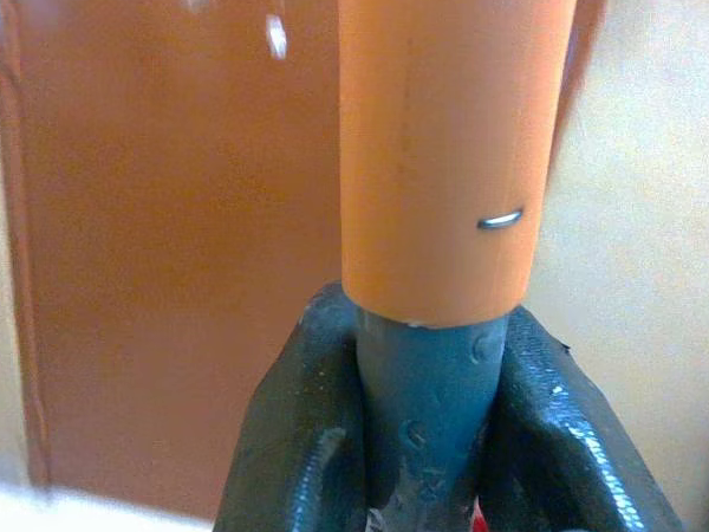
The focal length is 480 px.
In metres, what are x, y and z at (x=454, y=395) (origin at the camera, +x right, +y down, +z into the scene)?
(0.013, 0.017, 0.062)

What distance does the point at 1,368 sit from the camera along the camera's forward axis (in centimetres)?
91.3

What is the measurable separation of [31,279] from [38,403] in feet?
0.84

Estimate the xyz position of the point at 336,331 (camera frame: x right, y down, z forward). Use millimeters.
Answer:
(-2, 9, 66)

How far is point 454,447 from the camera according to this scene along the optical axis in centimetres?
6.6

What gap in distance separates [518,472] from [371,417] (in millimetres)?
20

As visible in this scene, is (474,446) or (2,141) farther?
(2,141)

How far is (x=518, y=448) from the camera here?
0.06m

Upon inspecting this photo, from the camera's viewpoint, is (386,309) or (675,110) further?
(675,110)

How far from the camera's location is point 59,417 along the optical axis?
0.93m

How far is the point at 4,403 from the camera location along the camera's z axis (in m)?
0.95

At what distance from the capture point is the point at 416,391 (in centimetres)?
6.2

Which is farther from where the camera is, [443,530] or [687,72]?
[687,72]

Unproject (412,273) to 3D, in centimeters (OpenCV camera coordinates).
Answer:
(0.7, 0.1, 5.5)

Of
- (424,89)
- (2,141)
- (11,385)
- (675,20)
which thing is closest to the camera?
(424,89)

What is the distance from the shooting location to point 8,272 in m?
0.84

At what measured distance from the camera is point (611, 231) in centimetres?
72.7

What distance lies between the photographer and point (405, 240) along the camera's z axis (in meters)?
0.05

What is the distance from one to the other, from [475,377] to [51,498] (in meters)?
1.26

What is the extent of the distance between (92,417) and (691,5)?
44.68 inches

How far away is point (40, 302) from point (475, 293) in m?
0.97

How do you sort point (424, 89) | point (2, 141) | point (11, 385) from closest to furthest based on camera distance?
point (424, 89), point (2, 141), point (11, 385)
